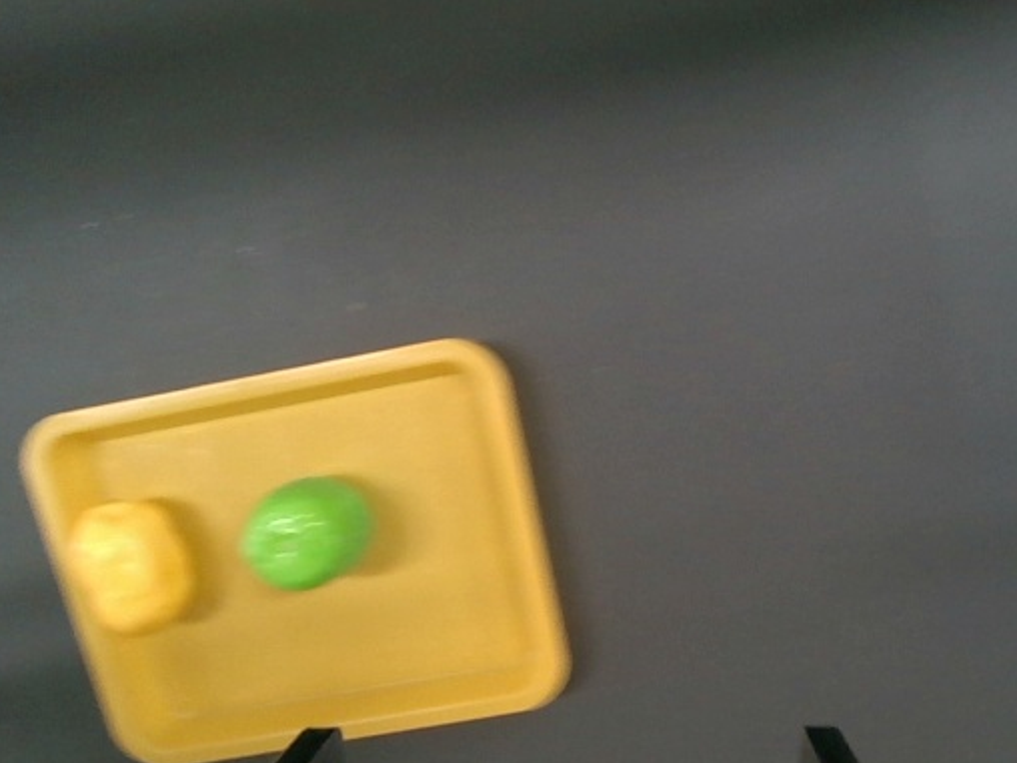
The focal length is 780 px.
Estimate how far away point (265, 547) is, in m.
0.499
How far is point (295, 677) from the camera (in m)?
0.569
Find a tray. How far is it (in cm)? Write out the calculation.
Position in the image: (445, 459)
Opposite edges: (68, 606), (539, 514)
Apparent size = √((539 − 68)² + (606 − 514)²) = 480 px
Physical size ≈ 33.7 cm
Depth = focal length × physical size / apparent size = 780 × 33.7 / 480 = 54.8 cm
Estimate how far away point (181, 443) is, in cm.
53.8
